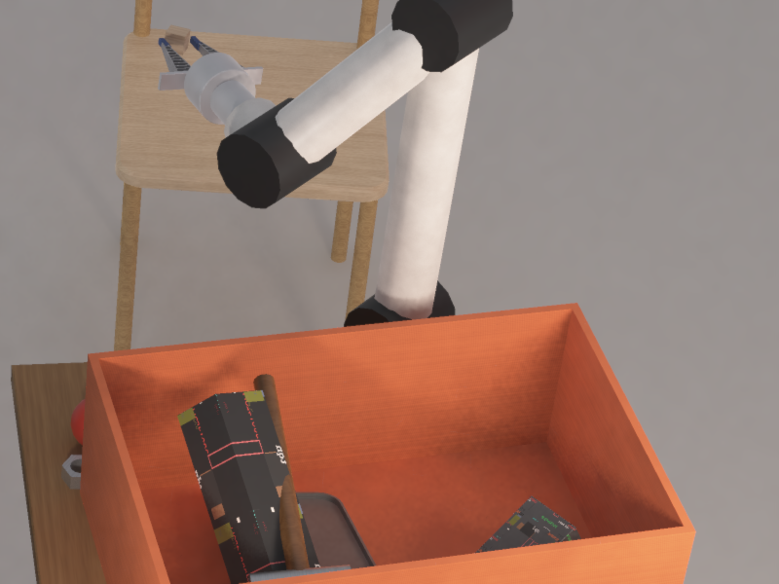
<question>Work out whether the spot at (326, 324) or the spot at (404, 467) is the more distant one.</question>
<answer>spot at (326, 324)</answer>
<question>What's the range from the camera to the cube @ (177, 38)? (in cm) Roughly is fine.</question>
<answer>354</answer>
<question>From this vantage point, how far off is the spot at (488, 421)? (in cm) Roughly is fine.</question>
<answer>355</answer>
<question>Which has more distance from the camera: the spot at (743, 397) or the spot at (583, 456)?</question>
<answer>spot at (743, 397)</answer>
